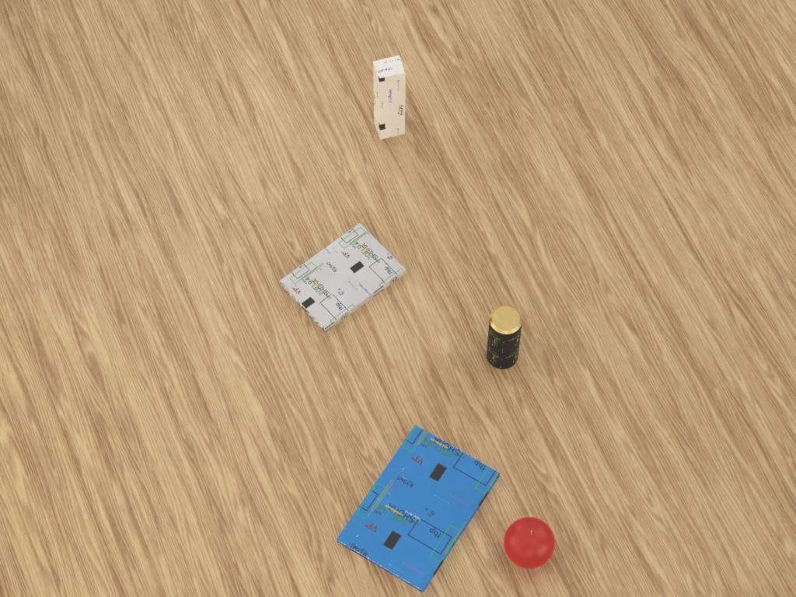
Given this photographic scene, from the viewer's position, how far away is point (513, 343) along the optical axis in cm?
322.0

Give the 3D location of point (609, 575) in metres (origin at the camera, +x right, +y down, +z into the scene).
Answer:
(0.334, 0.439, 3.123)

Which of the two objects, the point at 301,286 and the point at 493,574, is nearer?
the point at 493,574

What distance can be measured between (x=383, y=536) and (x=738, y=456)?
598 mm

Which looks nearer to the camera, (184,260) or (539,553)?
(539,553)

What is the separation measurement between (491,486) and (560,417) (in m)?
0.17

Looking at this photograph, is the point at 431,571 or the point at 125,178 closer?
the point at 431,571

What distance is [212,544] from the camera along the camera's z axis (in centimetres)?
314.7

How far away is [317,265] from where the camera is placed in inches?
133.15

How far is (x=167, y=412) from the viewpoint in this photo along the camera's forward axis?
326.0 centimetres

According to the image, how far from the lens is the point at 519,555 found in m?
3.08

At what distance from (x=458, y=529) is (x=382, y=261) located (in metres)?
0.51

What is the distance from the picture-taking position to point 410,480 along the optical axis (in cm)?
318.9

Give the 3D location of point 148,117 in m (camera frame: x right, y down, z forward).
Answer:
(-0.448, -0.325, 3.545)

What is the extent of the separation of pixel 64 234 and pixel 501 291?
76.4cm

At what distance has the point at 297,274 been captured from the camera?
3373 mm

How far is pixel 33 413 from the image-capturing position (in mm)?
3259
